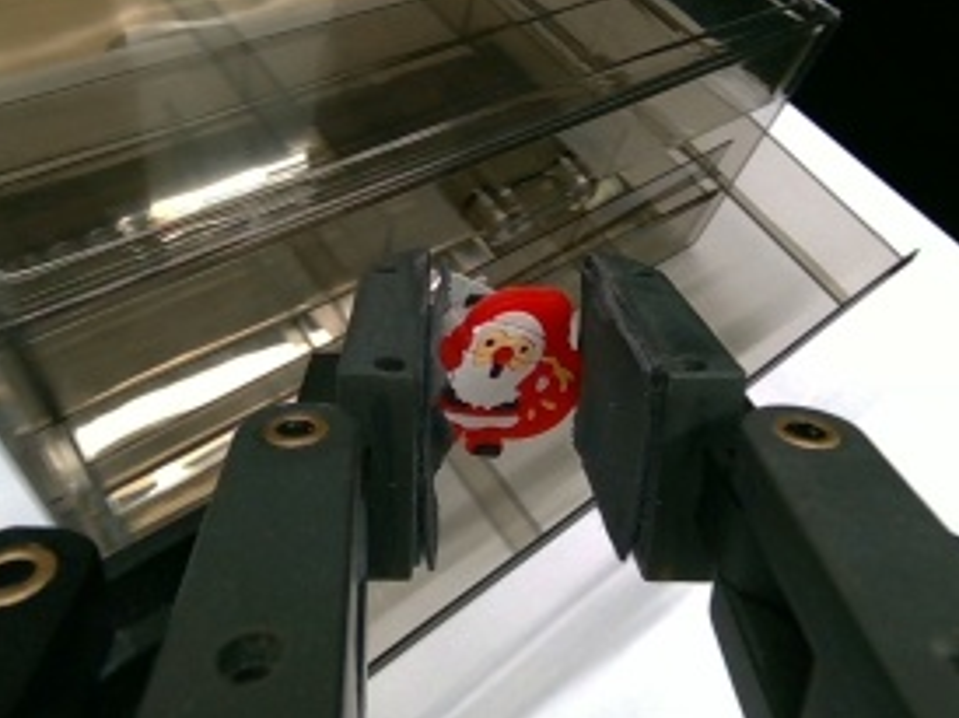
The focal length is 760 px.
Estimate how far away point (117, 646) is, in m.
0.07
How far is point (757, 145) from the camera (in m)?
0.25
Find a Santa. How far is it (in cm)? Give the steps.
Position in the image: (509, 351)
Opposite edges: (511, 288), (511, 439)
Apparent span = 439 - 288 = 151 px
True span ≈ 2.1 cm
Depth = focal length · true span / apparent span = 760 · 2.1 / 151 = 10.6 cm
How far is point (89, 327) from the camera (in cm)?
12.3
